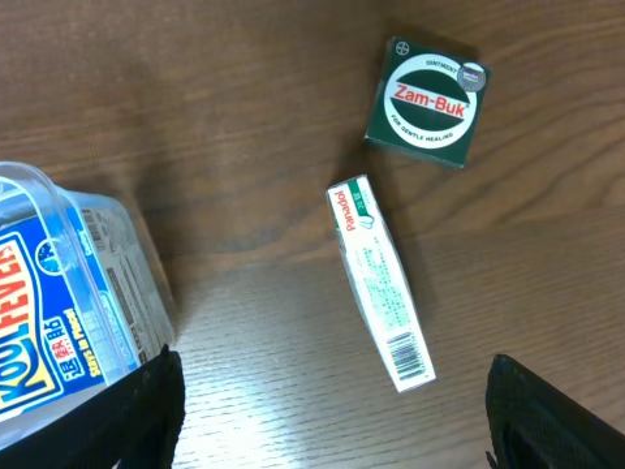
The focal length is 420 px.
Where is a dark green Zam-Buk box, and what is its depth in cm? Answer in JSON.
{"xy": [432, 85], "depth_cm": 25.0}
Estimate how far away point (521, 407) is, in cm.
7.8
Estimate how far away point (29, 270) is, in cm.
23.5
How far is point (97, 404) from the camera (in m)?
0.068
